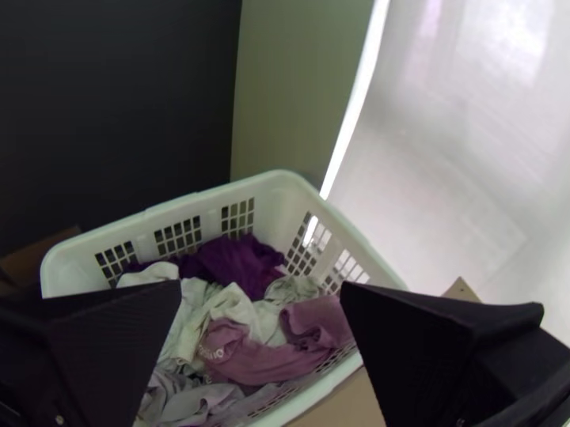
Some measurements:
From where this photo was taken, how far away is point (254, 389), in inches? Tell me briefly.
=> Seen from the camera, point (254, 389) lies at a depth of 15.1 in.
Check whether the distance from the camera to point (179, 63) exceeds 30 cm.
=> Yes.
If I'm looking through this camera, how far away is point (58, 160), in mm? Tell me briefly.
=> Point (58, 160) is at a depth of 705 mm.
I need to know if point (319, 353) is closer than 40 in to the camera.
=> Yes.
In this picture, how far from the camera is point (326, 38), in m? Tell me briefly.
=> Point (326, 38) lies at roughly 0.567 m from the camera.
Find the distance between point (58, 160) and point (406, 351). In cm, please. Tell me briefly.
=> A string stretched from point (58, 160) to point (406, 351) would measure 107.3 cm.
